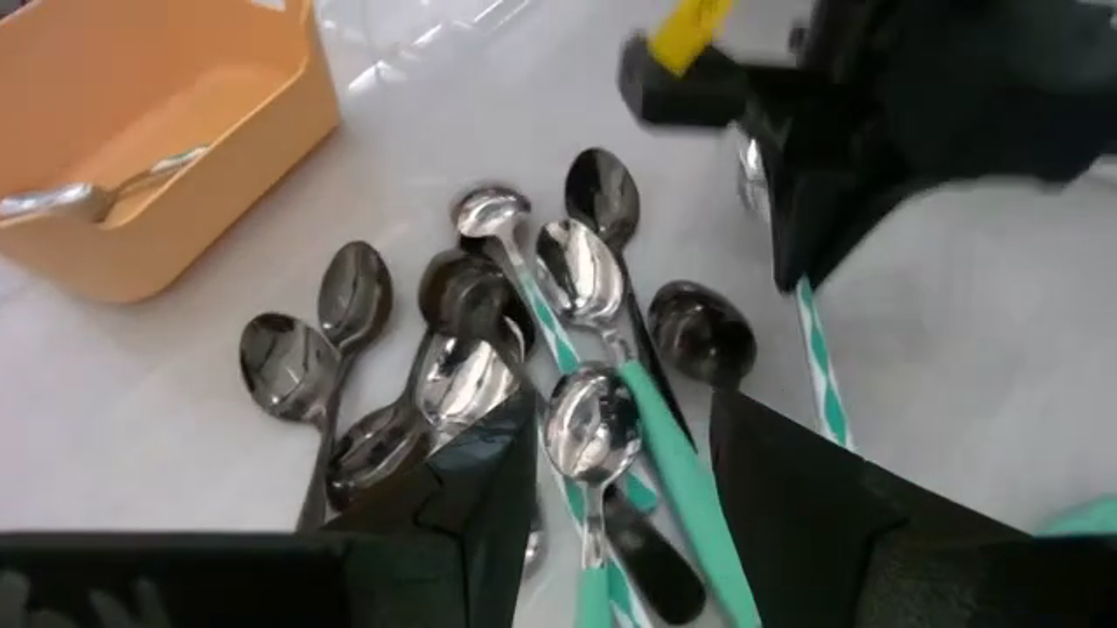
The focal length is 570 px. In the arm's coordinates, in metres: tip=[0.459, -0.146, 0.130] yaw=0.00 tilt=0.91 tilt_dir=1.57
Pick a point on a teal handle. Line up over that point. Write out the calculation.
Teal handle: at (688, 478)
Going straight down, the gripper lands at: (593, 542)
Offset right in the picture: about 0.037 m
Offset up in the picture: about 0.022 m
Picture right, in the arm's axes = (cos(yaw), sin(yaw)) = (cos(0.00), sin(0.00)) = (1.000, 0.000)
Picture up, in the arm's axes = (-sin(yaw), cos(yaw)) = (0.000, 1.000)
Move = offset right * picture right + offset up * picture up = 0.037 * (1.000, 0.000) + 0.022 * (0.000, 1.000) = (0.037, 0.022) m
New position = tip + move = (0.459, -0.146) + (0.037, 0.022) = (0.496, -0.124) m
Length of the move = sqrt(0.037^2 + 0.022^2) = 0.043 m
Lined up before moving (within 0.02 m)? 0.043 >= 0.02, so no
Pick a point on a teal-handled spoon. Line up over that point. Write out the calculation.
Teal-handled spoon: at (583, 278)
Going straight down, the gripper lands at: (593, 542)
Offset right in the picture: about -0.002 m
Offset up in the picture: about 0.117 m
Picture right, in the arm's axes = (cos(yaw), sin(yaw)) = (cos(0.00), sin(0.00)) = (1.000, 0.000)
Picture up, in the arm's axes = (-sin(yaw), cos(yaw)) = (0.000, 1.000)
Move = offset right * picture right + offset up * picture up = -0.002 * (1.000, 0.000) + 0.117 * (0.000, 1.000) = (-0.002, 0.117) m
New position = tip + move = (0.459, -0.146) + (-0.002, 0.117) = (0.457, -0.029) m
Length of the move = sqrt((-0.002)^2 + 0.117^2) = 0.117 m
Lined up before moving (within 0.02 m)? 0.117 >= 0.02, so no
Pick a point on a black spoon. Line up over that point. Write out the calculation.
Black spoon: at (704, 337)
Going straight down, the gripper lands at: (593, 542)
Offset right in the picture: about 0.051 m
Offset up in the picture: about 0.084 m
Picture right, in the arm's axes = (cos(yaw), sin(yaw)) = (cos(0.00), sin(0.00)) = (1.000, 0.000)
Picture up, in the arm's axes = (-sin(yaw), cos(yaw)) = (0.000, 1.000)
Move = offset right * picture right + offset up * picture up = 0.051 * (1.000, 0.000) + 0.084 * (0.000, 1.000) = (0.051, 0.084) m
New position = tip + move = (0.459, -0.146) + (0.051, 0.084) = (0.510, -0.062) m
Length of the move = sqrt(0.051^2 + 0.084^2) = 0.098 m
Lined up before moving (within 0.02 m)? 0.098 >= 0.02, so no
